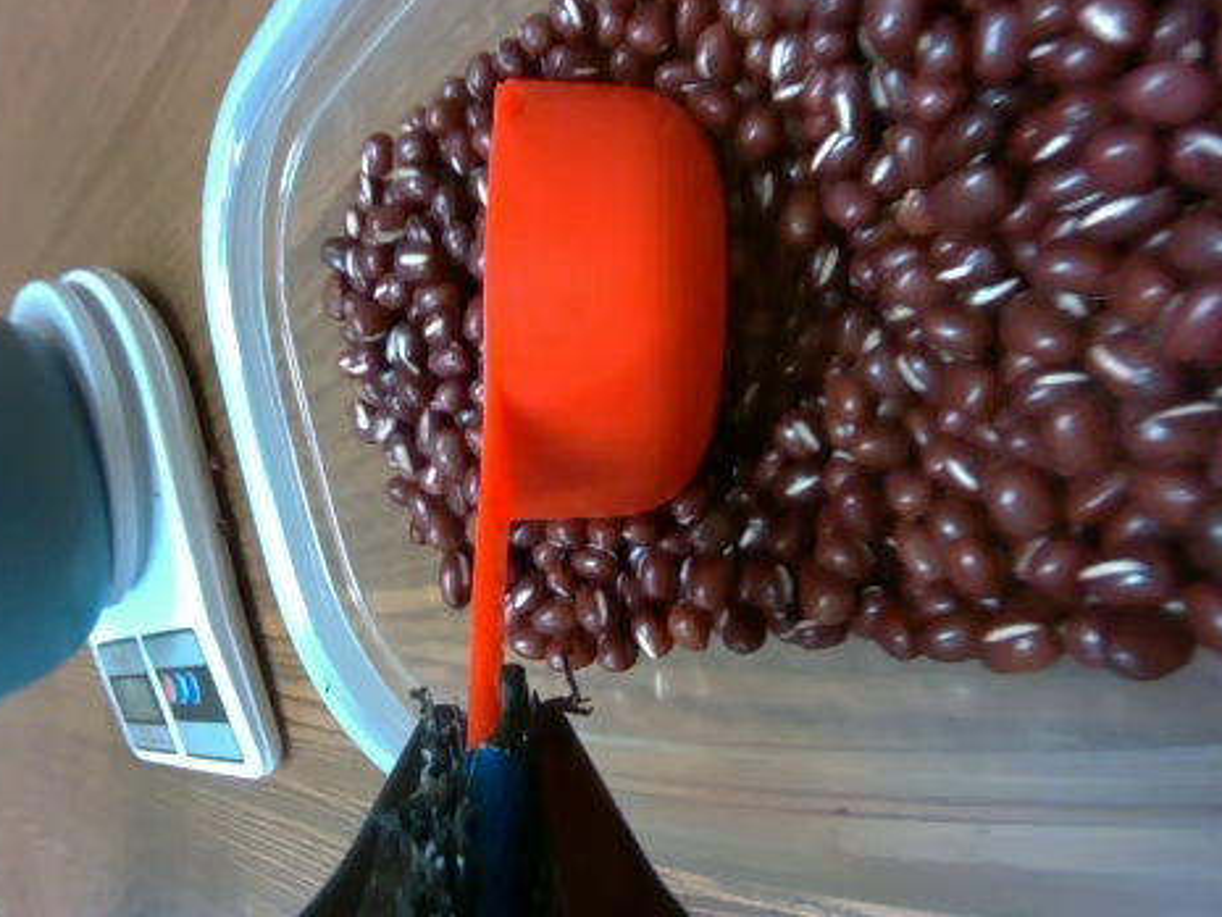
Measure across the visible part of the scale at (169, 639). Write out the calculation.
Real span ~ 21.1 cm
Opposite edges: (77, 272), (205, 771)
Span in the image = sqrt((205 - 77)**2 + (771 - 272)**2) = 515 px
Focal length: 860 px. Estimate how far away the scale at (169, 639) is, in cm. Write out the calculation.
Depth = focal length * real span / span in the image = 860 * 21.1 / 515 = 35.2 cm
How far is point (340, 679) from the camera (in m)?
0.136
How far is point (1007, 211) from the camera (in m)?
0.087
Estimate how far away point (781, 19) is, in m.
0.105
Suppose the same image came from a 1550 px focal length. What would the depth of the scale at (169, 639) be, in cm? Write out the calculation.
Depth = focal length * real span / span in the image = 1550 * 21.1 / 515 = 63.5 cm
